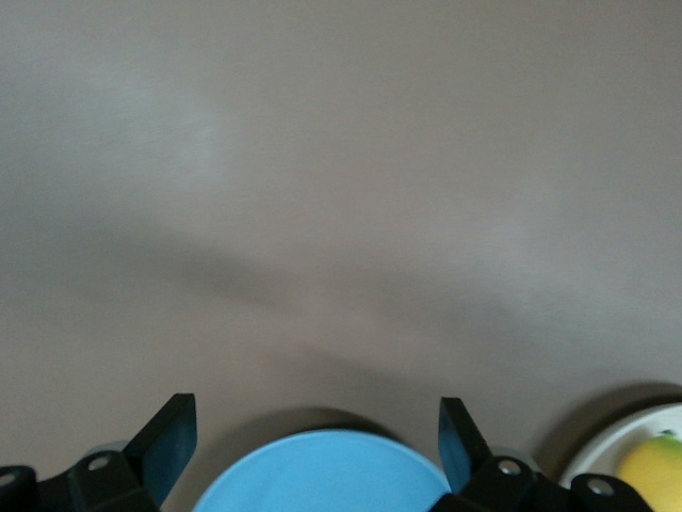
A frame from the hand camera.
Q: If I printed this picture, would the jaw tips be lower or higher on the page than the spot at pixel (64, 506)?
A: Higher
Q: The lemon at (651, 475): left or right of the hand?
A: Right
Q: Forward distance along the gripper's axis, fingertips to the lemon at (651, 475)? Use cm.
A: 10.6 cm
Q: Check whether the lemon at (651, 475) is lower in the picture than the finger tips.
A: Yes
